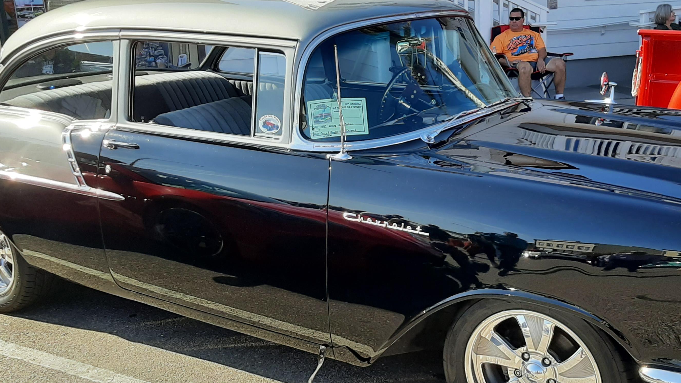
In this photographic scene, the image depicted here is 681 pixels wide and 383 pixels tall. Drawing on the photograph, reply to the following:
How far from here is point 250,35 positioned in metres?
3.45

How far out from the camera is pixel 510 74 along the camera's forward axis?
9082mm

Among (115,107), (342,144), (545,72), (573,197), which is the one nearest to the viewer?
(573,197)

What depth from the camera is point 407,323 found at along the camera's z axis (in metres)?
3.00

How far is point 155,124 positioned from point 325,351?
1.34m

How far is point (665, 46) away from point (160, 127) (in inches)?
146

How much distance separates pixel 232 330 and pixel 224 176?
2.87 ft

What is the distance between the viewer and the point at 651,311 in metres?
2.51

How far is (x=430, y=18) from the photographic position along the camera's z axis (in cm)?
387

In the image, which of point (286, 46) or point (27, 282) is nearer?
point (286, 46)

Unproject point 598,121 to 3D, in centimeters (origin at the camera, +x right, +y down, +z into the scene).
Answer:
(125, -34, 375)

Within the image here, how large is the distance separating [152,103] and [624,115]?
2.37 metres

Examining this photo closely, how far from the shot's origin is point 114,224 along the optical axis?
373 centimetres

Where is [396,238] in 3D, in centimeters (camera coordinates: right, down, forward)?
(21, 18, 296)

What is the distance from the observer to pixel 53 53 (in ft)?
14.0

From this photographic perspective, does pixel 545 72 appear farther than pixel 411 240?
Yes

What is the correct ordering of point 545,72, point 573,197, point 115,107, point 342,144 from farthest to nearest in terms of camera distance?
point 545,72 > point 115,107 > point 342,144 > point 573,197

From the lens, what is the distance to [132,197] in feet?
11.9

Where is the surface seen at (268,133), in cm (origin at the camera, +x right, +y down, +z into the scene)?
(-30, -24, 335)

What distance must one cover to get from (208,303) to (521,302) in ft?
4.91

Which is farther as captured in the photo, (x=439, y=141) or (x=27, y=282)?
(x=27, y=282)

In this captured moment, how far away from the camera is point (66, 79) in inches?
181

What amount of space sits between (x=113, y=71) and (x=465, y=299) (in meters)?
2.06
